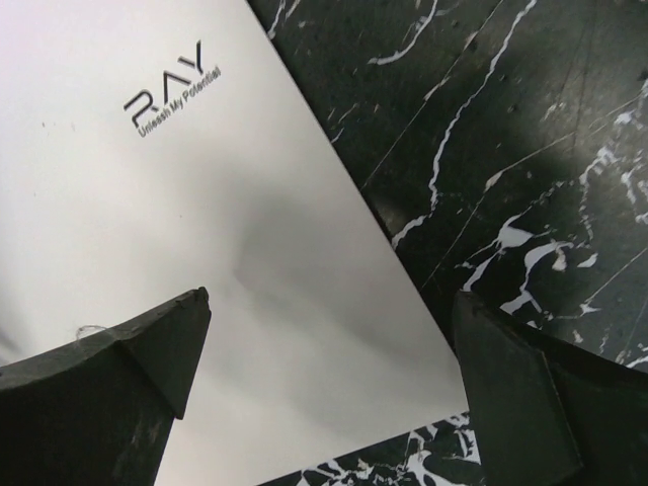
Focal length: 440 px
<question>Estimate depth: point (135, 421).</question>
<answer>approx. 0.100 m</answer>
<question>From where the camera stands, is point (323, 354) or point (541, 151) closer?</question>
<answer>point (541, 151)</answer>
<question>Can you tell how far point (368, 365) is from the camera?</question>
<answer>approx. 0.167 m</answer>
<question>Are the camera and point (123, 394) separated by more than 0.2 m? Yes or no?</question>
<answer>no</answer>
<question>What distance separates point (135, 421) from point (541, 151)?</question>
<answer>approx. 0.130 m</answer>
